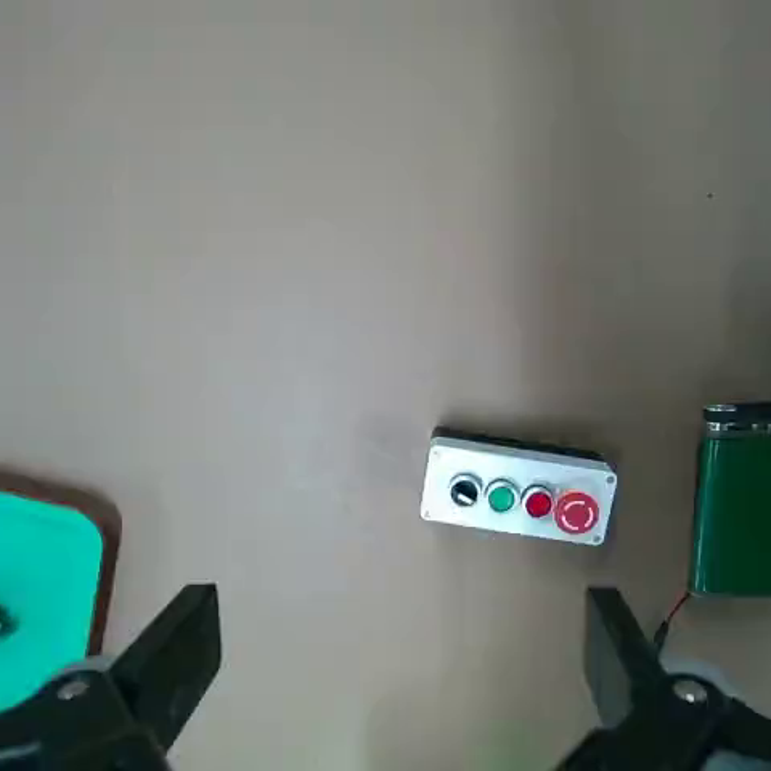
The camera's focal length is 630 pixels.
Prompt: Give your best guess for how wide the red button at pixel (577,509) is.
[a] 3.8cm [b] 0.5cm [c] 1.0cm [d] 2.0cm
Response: [a]

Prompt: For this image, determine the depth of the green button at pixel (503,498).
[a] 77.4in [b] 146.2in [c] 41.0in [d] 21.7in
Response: [d]

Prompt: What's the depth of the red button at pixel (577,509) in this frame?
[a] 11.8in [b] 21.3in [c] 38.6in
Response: [b]

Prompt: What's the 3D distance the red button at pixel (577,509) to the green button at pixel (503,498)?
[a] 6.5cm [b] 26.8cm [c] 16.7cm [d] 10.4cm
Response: [a]

